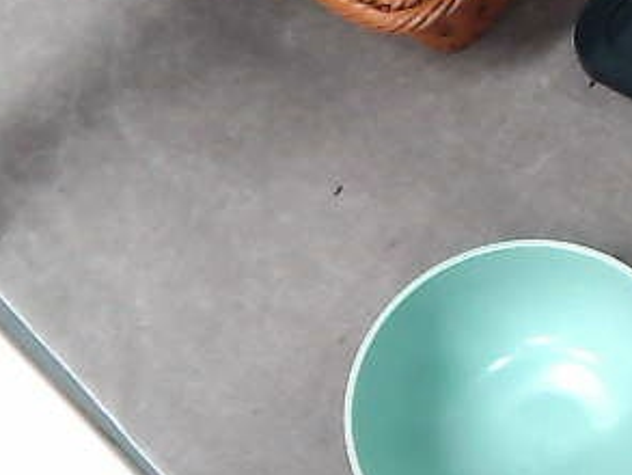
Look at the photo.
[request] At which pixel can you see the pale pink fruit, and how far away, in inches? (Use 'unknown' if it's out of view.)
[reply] unknown
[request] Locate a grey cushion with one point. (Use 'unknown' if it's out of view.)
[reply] unknown
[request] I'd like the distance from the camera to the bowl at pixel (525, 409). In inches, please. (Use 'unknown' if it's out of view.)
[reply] 14.6
